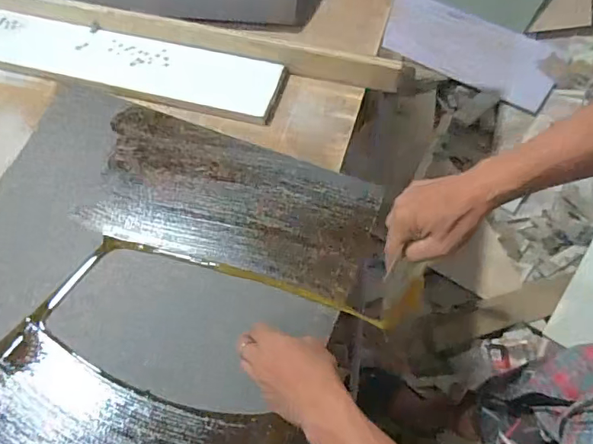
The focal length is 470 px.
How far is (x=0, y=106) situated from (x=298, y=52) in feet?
1.612

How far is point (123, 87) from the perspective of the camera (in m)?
0.825

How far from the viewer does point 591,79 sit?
1.803m

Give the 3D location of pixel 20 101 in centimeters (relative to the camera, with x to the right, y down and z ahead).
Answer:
(-45.6, -19.9, 78.5)

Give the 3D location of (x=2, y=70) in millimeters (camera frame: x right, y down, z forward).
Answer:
(-526, -271, 851)

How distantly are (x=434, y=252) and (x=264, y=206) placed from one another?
0.756 ft

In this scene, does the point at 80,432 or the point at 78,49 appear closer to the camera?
the point at 80,432

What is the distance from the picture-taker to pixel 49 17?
0.900 m

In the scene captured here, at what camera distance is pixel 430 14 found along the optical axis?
2.008 metres

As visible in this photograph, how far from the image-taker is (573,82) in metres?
1.821

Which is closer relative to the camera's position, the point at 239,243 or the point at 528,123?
the point at 239,243

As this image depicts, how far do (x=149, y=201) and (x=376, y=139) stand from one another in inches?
49.10

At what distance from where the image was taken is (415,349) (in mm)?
1343

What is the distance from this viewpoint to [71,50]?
2.793 feet

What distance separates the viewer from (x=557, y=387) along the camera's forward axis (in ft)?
1.746

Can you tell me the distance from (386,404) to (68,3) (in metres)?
1.159

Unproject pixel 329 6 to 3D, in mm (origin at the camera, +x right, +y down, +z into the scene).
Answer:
(66, -427, 940)

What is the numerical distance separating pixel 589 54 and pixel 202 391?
2031 mm

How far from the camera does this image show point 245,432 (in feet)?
1.689

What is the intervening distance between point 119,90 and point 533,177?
2.168 ft

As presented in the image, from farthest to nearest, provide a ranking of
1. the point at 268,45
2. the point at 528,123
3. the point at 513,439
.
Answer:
the point at 528,123, the point at 268,45, the point at 513,439

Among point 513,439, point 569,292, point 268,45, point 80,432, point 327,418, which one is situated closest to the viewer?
point 327,418

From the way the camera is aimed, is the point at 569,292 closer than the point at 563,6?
Yes
